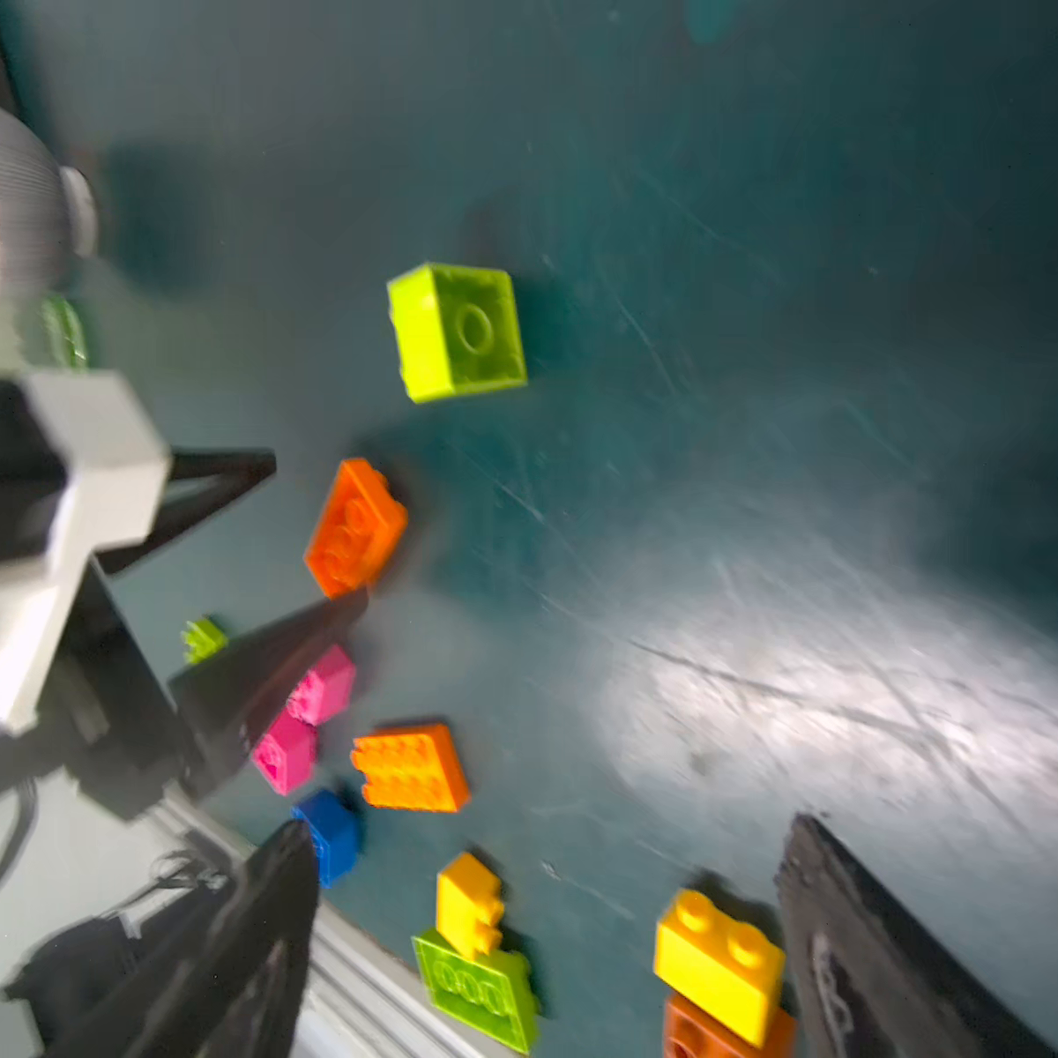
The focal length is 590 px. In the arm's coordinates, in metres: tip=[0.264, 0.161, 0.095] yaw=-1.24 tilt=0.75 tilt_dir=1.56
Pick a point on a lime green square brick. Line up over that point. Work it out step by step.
Lime green square brick: pixel (453, 306)
Going straight down, the gripper lands at: (754, 661)
Gap right in the picture: about -0.080 m
Gap up in the picture: about 0.086 m
Picture right, in the arm's axes = (cos(yaw), sin(yaw)) = (cos(-1.24), sin(-1.24)) = (0.325, -0.946)
Picture up, in the arm's axes = (-sin(yaw), cos(yaw)) = (0.946, 0.325)
Move = gap right * picture right + gap up * picture up = -0.080 * (0.325, -0.946) + 0.086 * (0.946, 0.325) = (0.055, 0.104) m
Target = tip + move = (0.264, 0.161) + (0.055, 0.104) = (0.319, 0.265) m
Length of the move = sqrt(0.055^2 + 0.104^2) = 0.118 m
Already lined up (within 0.02 m)? 0.118 >= 0.02, so no
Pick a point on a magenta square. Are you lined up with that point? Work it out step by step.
Magenta square: pixel (318, 699)
Going straight down, the gripper lands at: (754, 661)
Gap right in the picture: about -0.199 m
Gap up in the picture: about -0.079 m
Picture right, in the arm's axes = (cos(yaw), sin(yaw)) = (cos(-1.24), sin(-1.24)) = (0.325, -0.946)
Picture up, in the arm's axes = (-sin(yaw), cos(yaw)) = (0.946, 0.325)
Move = gap right * picture right + gap up * picture up = -0.199 * (0.325, -0.946) + (-0.079) * (0.946, 0.325) = (-0.139, 0.163) m
Target = tip + move = (0.264, 0.161) + (-0.139, 0.163) = (0.125, 0.324) m
Length of the move = sqrt((-0.139)^2 + 0.163^2) = 0.214 m
Lined up (within 0.02 m)? 0.214 >= 0.02, so no
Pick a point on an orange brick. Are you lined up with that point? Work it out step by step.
Orange brick: pixel (406, 762)
Going straight down, the gripper lands at: (754, 661)
Gap right in the picture: about -0.142 m
Gap up in the picture: about -0.089 m
Picture right, in the arm's axes = (cos(yaw), sin(yaw)) = (cos(-1.24), sin(-1.24)) = (0.325, -0.946)
Picture up, in the arm's axes = (-sin(yaw), cos(yaw)) = (0.946, 0.325)
Move = gap right * picture right + gap up * picture up = -0.142 * (0.325, -0.946) + (-0.089) * (0.946, 0.325) = (-0.130, 0.105) m
Target = tip + move = (0.264, 0.161) + (-0.130, 0.105) = (0.134, 0.266) m
Length of the move = sqrt((-0.130)^2 + 0.105^2) = 0.167 m
Lined up (within 0.02 m)? 0.167 >= 0.02, so no
